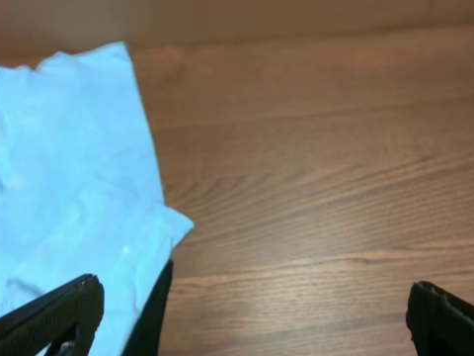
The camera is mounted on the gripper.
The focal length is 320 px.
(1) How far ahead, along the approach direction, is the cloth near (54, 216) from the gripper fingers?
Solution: 253 millimetres
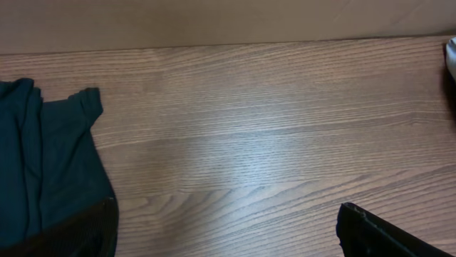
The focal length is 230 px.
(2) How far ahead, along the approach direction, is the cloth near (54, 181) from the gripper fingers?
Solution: 202 millimetres
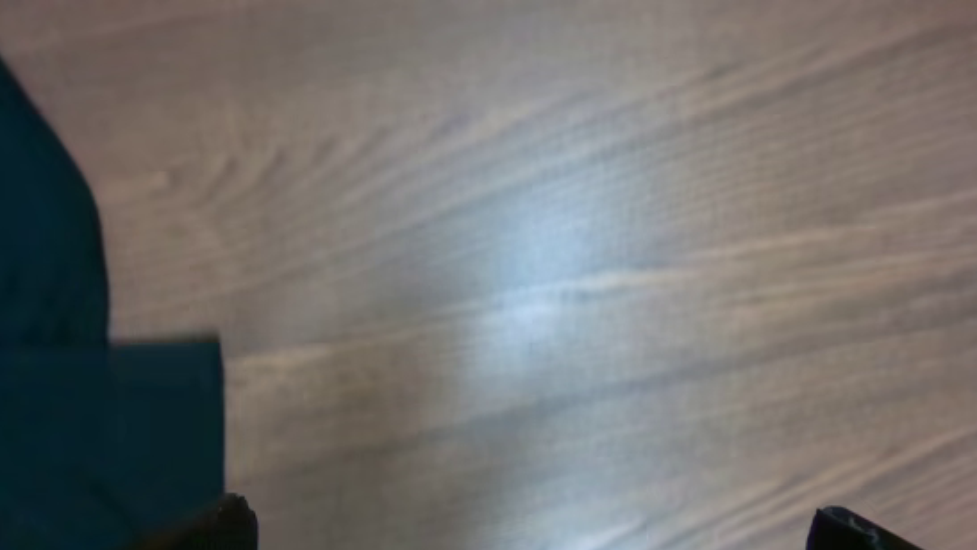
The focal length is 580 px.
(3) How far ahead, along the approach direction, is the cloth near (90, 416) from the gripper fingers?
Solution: 205 millimetres
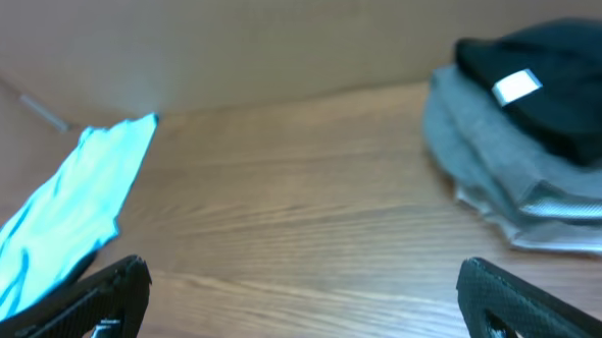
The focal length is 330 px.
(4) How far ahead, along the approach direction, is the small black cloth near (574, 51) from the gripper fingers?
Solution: 305 millimetres
